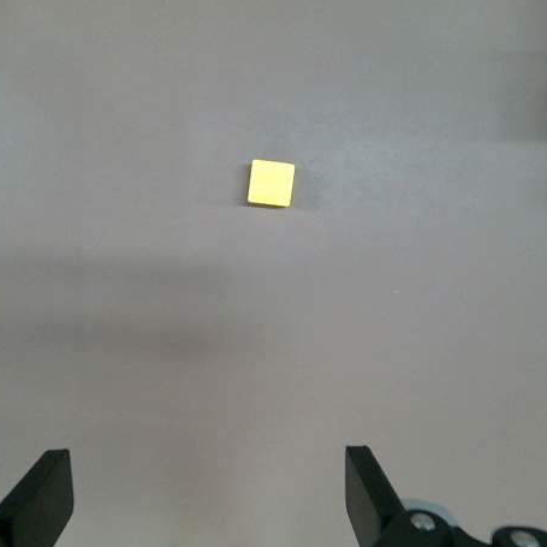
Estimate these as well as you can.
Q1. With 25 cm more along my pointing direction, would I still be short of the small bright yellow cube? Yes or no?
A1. yes

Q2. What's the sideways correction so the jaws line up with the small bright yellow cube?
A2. Centering the tool tip on the small bright yellow cube calls for a sideways translation of 5.0 cm to the right.

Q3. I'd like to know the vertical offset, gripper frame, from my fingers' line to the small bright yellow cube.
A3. For the arm to point straight at the small bright yellow cube, its up/down shift in the gripper's own frame is 13.0 cm up.

